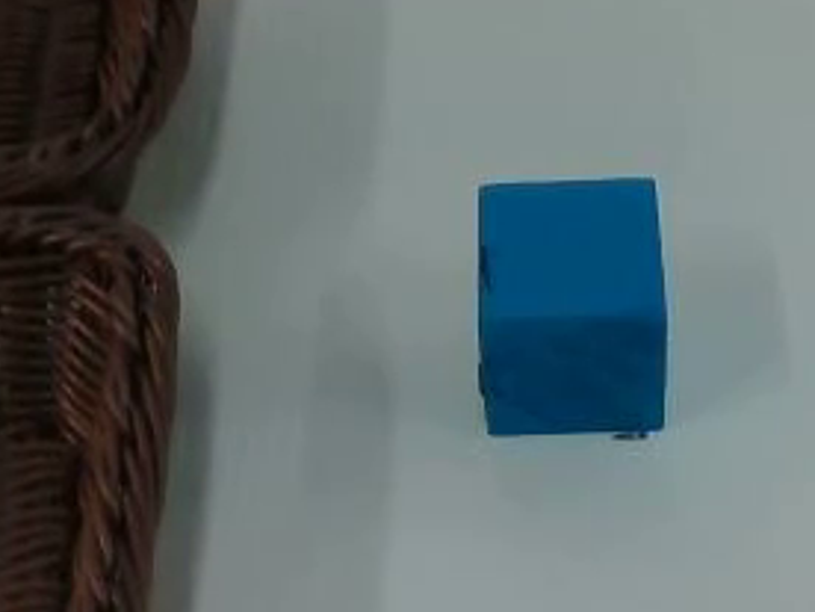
Q: What's the biggest dimension of the blue cube?
A: About 67 mm, I think.
Q: Please work out how wide the blue cube is.
A: I'd put it at 47 mm.
